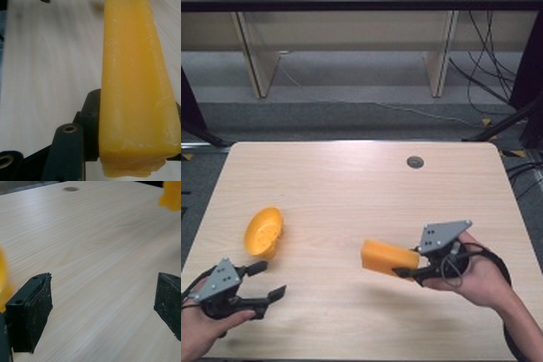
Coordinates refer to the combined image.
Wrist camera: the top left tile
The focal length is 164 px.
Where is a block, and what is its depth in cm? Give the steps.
Location: (135, 87)
Endpoints: (101, 88), (171, 88)
Apparent size = 171 - 101 = 70 px
Actual size: about 3.3 cm
Distance = focal length * actual size / apparent size = 164 * 3.3 / 70 = 7.7 cm
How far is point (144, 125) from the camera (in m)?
0.067
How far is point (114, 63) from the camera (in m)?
0.081
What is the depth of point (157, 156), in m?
0.064
